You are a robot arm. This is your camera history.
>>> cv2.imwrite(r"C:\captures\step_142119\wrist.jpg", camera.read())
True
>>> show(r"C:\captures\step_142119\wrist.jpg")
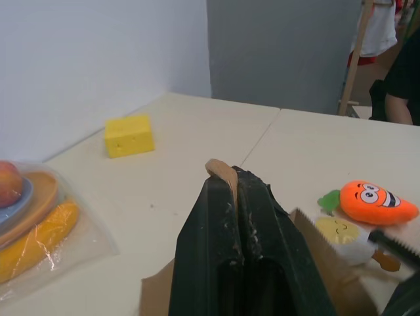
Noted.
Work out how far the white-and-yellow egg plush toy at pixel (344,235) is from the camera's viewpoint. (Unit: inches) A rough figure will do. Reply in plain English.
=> 12 in.
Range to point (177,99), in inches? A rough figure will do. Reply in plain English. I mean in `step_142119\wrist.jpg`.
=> About 31 in from the camera.
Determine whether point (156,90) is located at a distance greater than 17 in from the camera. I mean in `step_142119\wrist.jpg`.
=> yes
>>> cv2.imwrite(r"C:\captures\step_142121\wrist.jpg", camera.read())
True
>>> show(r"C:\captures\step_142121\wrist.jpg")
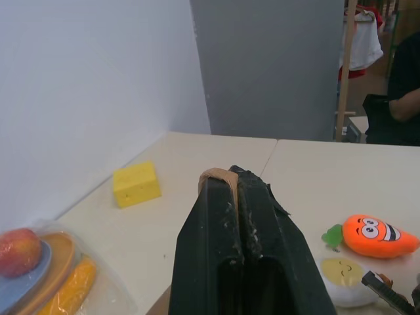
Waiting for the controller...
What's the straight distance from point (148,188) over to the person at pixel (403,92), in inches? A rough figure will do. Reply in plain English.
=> Around 38 in, point to point.
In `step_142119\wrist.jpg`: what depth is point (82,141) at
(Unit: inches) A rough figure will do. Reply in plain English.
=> About 24 in from the camera.
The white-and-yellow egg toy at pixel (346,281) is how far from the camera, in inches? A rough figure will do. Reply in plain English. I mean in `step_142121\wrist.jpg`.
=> That's 12 in.
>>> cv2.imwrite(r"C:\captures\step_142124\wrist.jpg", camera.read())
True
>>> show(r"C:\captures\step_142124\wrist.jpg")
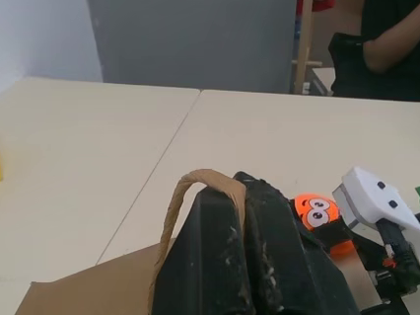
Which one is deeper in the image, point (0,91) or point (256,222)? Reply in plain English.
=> That would be point (0,91).
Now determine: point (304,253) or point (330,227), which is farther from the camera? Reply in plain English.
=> Point (330,227) is the more distant one.
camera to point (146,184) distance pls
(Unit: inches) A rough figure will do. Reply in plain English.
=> Around 19 in.
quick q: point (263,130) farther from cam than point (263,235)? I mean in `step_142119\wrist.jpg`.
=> yes
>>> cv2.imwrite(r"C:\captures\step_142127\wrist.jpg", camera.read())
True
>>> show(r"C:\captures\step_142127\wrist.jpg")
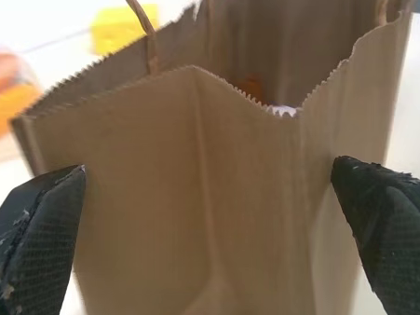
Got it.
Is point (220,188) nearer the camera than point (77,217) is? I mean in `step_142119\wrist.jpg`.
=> yes
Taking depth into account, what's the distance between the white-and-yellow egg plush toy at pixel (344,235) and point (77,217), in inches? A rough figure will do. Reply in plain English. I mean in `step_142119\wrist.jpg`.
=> Roughly 15 in.
